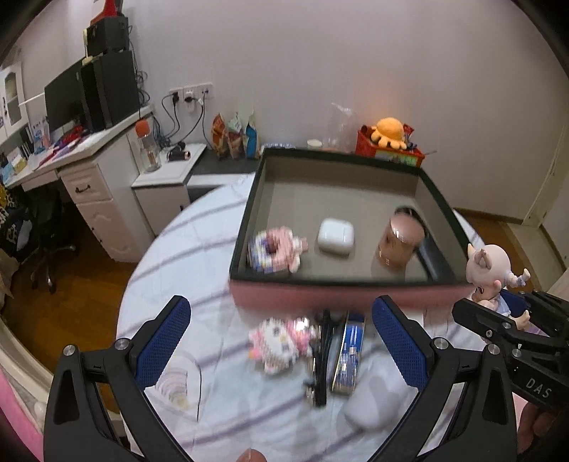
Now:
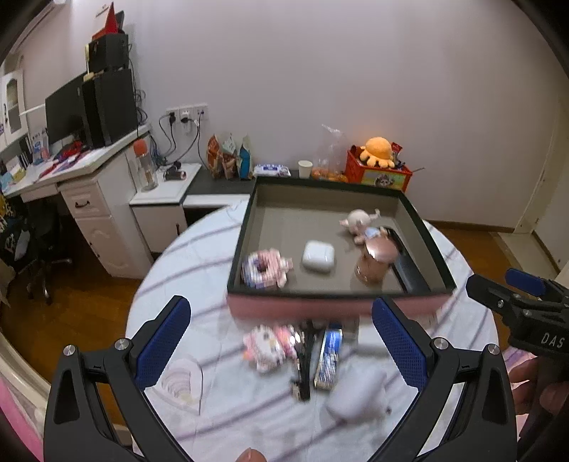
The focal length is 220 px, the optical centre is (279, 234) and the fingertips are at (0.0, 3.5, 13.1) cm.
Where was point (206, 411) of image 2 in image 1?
[204, 418]
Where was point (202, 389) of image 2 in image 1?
[201, 393]
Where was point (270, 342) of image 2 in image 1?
[281, 339]
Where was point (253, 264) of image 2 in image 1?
[260, 245]
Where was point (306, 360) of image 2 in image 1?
[322, 360]
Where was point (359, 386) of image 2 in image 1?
[382, 389]
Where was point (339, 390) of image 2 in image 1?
[359, 394]
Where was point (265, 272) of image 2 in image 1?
[275, 254]
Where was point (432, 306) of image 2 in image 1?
[458, 295]
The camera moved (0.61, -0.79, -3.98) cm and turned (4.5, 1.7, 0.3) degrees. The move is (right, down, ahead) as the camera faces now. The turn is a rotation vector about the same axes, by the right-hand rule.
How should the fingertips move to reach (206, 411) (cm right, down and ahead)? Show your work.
Match in image 1: (204, 418)
Lens distortion: too large to triangulate
Depth ~ 15.5 cm
Right of the camera ~ -7.2 cm
Down from the camera ~ 17.7 cm
Offset = (right, down, depth) - fingertips = (-7.2, 17.7, 15.5) - (0.0, 3.5, 13.1) = (-7.2, 14.2, 2.4) cm
Between the fingers? no
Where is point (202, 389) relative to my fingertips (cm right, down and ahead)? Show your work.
Match in image 1: (201, 393)
Lens distortion: large, but it has little effect on this depth
With the camera's turn undone = (201, 393) rotated by (-4.5, -1.7, -0.3) degrees = (189, 424)
Shift in y = 424 - 389 = 35 px
Pixels from centre = 424 - 234 = 190 px
Depth = (focal length * move down - pixels from centre * move ahead) / shift = (220 * (-0.79) - 190 * (-3.98)) / 35 = (-173.8 - (-756.2)) / 35 = 582.4 / 35 = 16.6 cm
Right of the camera ~ -7.5 cm
Down from the camera ~ 15.3 cm
Offset = (right, down, depth) - fingertips = (-7.5, 15.3, 16.6) - (0.0, 3.5, 13.1) = (-7.5, 11.8, 3.5) cm
Between the fingers? no
